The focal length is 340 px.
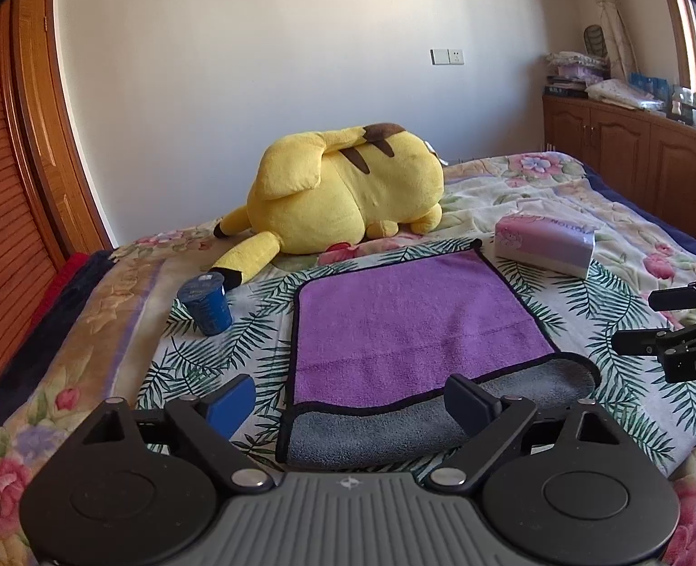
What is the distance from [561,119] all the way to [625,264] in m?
1.451

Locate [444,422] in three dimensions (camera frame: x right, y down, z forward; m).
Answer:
(0.079, 0.114, 0.253)

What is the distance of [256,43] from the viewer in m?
1.227

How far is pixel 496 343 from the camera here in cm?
33.5

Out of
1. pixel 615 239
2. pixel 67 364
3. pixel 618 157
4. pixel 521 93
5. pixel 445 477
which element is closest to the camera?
pixel 445 477

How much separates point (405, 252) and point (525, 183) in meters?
0.529

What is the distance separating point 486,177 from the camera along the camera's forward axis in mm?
863

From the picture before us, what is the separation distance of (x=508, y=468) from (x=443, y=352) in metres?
0.290

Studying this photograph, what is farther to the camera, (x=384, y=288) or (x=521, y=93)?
(x=521, y=93)

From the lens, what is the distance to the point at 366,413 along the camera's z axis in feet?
0.919

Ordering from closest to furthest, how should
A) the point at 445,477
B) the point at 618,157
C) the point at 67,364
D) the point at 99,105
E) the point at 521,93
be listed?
the point at 445,477
the point at 67,364
the point at 618,157
the point at 99,105
the point at 521,93

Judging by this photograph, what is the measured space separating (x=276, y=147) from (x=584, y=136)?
1.578 meters

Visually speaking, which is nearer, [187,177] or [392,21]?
[392,21]

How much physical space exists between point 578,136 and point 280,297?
1720mm

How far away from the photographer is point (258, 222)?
0.599 metres

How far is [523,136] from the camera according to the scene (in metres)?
1.605

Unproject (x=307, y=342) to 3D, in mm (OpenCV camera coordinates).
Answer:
(-47, 69, 388)

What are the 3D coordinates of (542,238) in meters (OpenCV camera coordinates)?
(0.280, -0.068, 0.427)

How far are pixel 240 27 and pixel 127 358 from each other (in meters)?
1.504

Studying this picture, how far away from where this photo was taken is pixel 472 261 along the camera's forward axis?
0.483 m

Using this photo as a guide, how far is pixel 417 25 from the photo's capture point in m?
1.267

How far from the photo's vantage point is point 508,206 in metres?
0.691

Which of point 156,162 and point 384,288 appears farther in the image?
point 156,162
